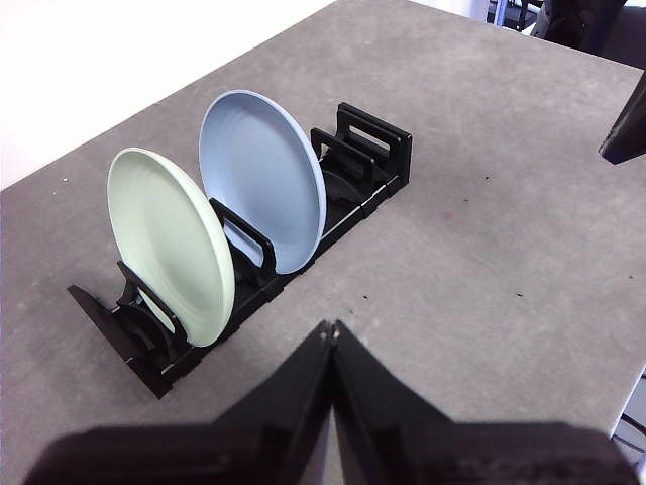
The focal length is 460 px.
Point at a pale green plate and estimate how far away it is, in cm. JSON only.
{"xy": [173, 246], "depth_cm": 47.2}
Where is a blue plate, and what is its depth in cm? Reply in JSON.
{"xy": [263, 181], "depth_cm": 51.7}
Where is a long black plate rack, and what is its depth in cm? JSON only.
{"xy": [253, 284], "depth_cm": 50.6}
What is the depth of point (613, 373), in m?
0.435
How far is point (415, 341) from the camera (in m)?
0.469
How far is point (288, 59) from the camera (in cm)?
83.5
